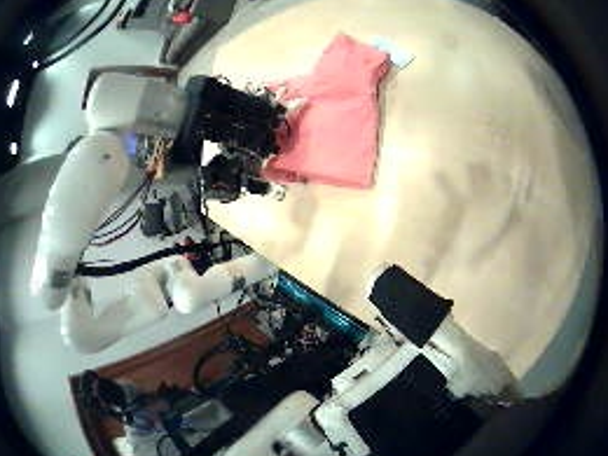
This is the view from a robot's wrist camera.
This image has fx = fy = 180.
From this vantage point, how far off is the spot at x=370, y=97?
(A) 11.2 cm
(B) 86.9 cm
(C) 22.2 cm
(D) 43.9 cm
C
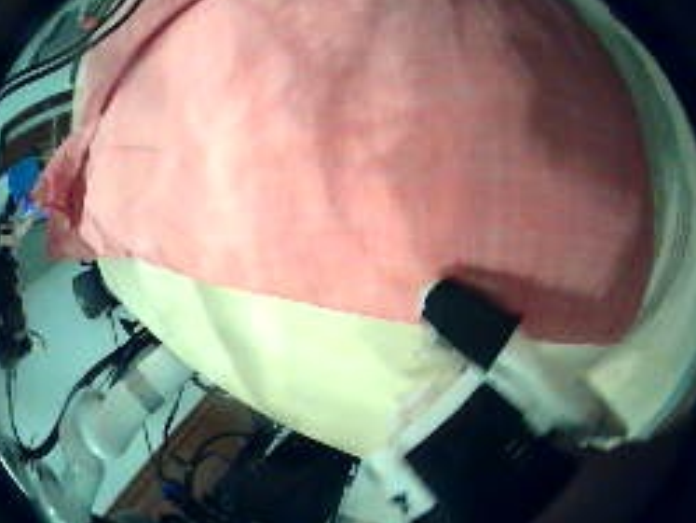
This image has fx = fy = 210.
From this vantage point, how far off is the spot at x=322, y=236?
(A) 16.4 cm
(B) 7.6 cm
B
